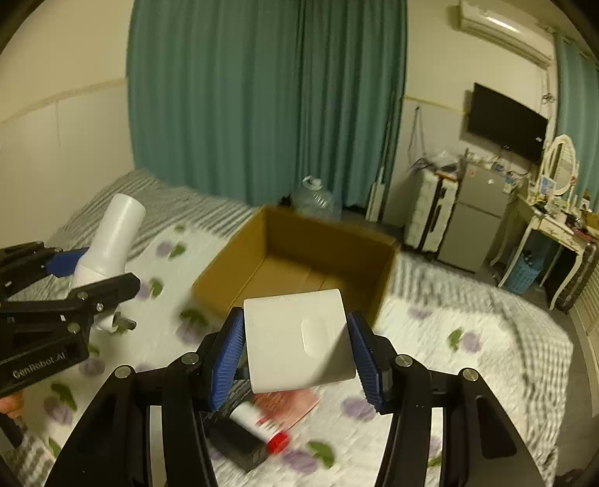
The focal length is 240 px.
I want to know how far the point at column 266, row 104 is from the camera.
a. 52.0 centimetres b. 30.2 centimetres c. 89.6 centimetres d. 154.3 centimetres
d
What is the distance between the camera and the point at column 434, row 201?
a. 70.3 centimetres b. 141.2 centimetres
b
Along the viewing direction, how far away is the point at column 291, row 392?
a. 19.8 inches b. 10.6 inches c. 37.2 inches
b
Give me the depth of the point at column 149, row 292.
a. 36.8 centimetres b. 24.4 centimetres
a
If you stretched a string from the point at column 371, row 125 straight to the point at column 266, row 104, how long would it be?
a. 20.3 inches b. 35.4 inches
b
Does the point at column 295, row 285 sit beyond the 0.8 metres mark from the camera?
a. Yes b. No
b
